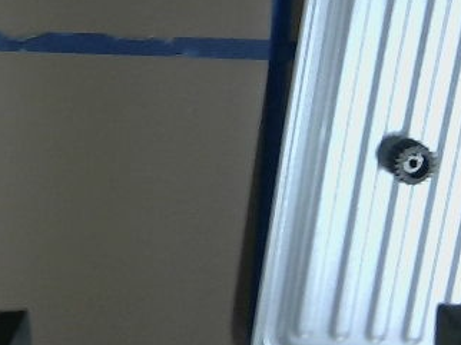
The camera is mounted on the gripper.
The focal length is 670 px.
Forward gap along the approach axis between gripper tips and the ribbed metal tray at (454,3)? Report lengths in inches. 6.9 in.
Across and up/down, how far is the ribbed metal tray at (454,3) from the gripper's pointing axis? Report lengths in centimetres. 12.2 cm right and 7.8 cm up.
